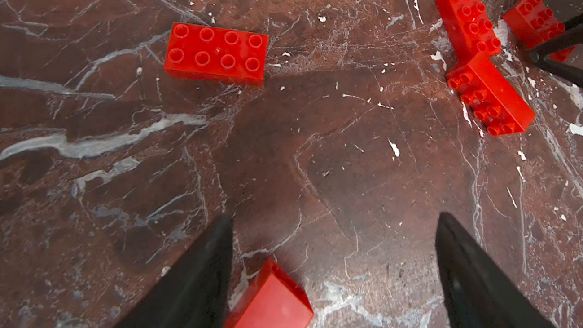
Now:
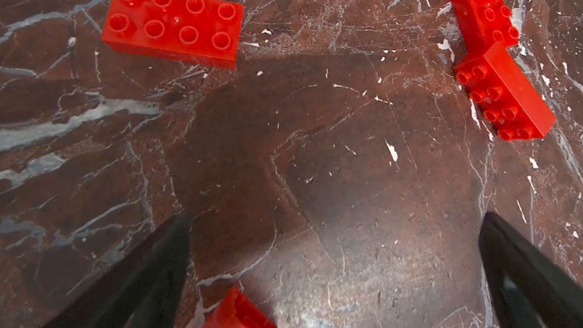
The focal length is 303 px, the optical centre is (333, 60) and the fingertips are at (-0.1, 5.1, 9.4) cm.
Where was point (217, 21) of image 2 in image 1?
[249, 49]
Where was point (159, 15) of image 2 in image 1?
[205, 47]
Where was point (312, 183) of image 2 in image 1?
[328, 176]
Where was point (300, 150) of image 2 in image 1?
[317, 150]
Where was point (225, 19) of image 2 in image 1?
[254, 47]
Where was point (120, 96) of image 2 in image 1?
[176, 111]
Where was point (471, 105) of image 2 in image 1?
[463, 107]
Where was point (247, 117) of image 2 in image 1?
[274, 124]
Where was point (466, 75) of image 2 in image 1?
[456, 81]
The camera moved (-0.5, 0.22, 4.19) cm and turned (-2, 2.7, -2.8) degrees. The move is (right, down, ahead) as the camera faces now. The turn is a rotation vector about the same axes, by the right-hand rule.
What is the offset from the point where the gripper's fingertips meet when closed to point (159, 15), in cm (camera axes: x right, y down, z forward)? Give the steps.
In image 1: (205, 47)
Lens distortion: small
With the camera's turn undone = (205, 47) rotated by (2, -2.7, 2.8) degrees = (189, 29)
Disparity in x = 189 - 159 = 30 px
Pixels from centre = 189 - 333 = -144 px
Depth = (focal length × move right - pixels from centre × move ahead) / disparity = (303 × (-0.5) - (-144) × 4.19) / 30 = (-151.5 - (-603.36)) / 30 = 451.86 / 30 = 15.1 cm
Right of the camera = (x - centre x) × depth / focal length = (159 - 333) × 15.1 / 303 = -8.7 cm
Down from the camera = (y - centre y) × depth / focal length = (15 - 60) × 15.1 / 303 = -2.2 cm
From the fingertips = (right, down, depth) - fingertips = (-8.7, -2.2, 15.1) - (-0.1, 5.1, 9.4) = (-8.6, -7.3, 5.7) cm
Is that point where the fingertips would close? no
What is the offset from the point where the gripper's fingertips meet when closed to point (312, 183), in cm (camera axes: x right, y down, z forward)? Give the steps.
In image 1: (328, 176)
Lens distortion: small, but non-square pixels can throw off triangulation
Estimated depth ≈ 17.7 cm
Right of the camera ≈ -1.3 cm
Down from the camera ≈ 6.7 cm
From the fingertips = (right, down, depth) - fingertips = (-1.3, 6.7, 17.7) - (-0.1, 5.1, 9.4) = (-1.2, 1.6, 8.3) cm
Is that point where the fingertips would close? no
